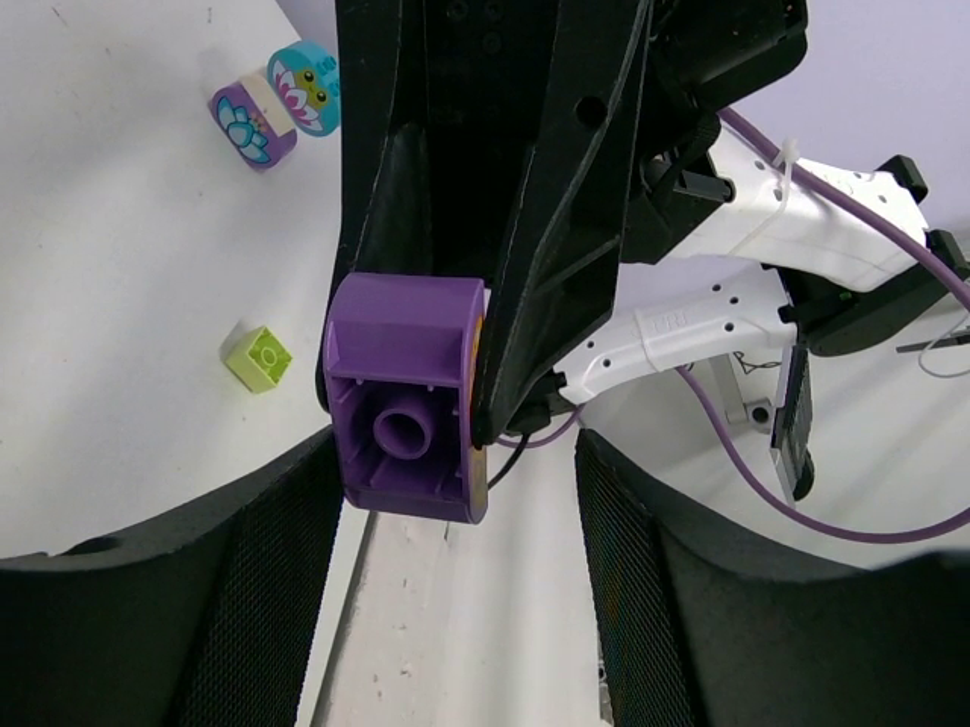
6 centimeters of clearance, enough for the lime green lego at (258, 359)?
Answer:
yes
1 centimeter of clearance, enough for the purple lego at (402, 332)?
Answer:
no
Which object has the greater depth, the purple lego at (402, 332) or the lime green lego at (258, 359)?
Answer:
lime green lego
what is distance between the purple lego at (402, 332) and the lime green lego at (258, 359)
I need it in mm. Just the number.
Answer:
304
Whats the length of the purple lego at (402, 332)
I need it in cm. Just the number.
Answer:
5.6
